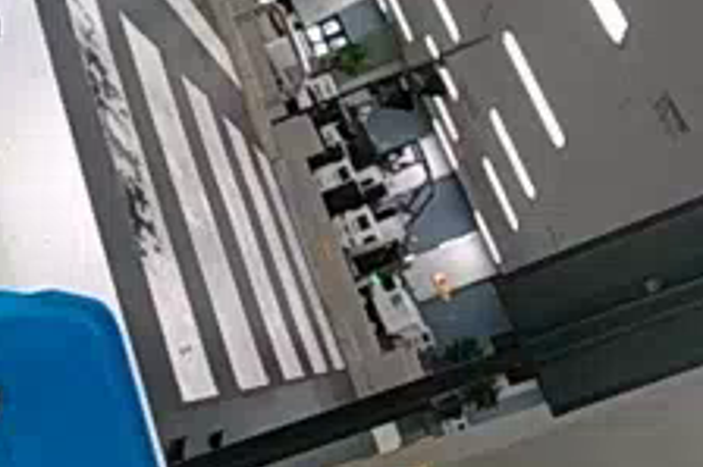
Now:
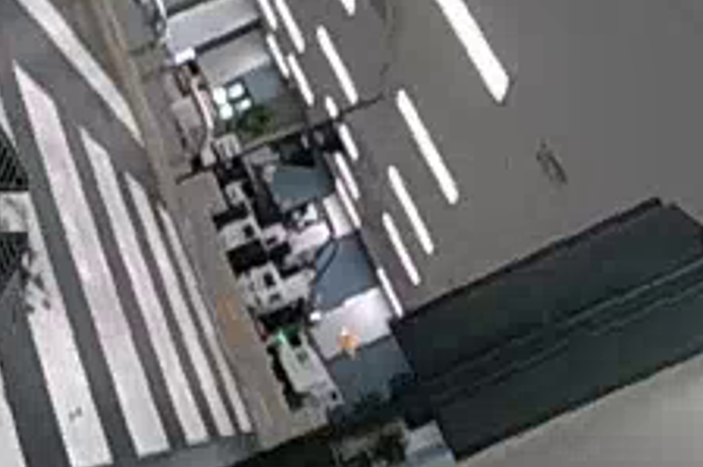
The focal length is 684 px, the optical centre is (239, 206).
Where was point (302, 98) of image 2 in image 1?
[401, 35]
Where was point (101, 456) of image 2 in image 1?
[208, 389]
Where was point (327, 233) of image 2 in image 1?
[424, 175]
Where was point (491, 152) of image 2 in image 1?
[603, 96]
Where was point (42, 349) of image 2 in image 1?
[155, 291]
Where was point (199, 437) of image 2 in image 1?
[295, 374]
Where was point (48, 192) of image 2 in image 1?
[153, 133]
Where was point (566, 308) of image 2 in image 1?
[678, 275]
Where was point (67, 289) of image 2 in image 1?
[174, 230]
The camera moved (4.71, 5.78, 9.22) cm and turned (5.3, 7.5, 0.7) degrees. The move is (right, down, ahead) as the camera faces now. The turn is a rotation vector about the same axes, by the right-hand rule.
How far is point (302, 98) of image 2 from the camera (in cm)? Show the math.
Match in image 1: (401, 35)
Lens distortion: small
With the camera's turn undone = (401, 35) rotated by (-5.3, -7.5, -0.7) degrees = (305, 103)
Disparity in y = 103 - 98 = 5 px, too small to triangulate
Estimated depth ≈ 804.9 cm
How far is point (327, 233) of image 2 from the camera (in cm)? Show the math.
Match in image 1: (424, 175)
Lens distortion: small
With the camera's turn undone = (424, 175) rotated by (-5.3, -7.5, -0.7) degrees = (331, 237)
Disparity in x = 331 - 327 = 4 px, too small to triangulate
Estimated depth ≈ 986.2 cm
